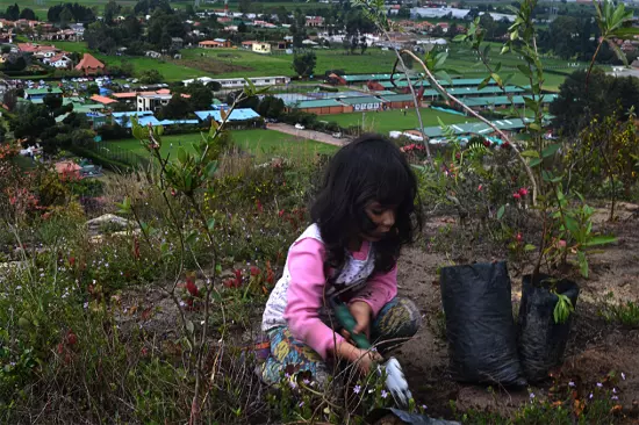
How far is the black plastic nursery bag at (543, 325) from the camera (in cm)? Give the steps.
Opposite edges: (545, 274), (535, 383)
True size ≈ 36.8 cm
Size in the image = √((545 - 535)² + (383 - 274)²) = 109 px
Focal length ≈ 690 px
Distance = focal length · true size / size in the image = 690 · 36.8 / 109 = 233.0 cm
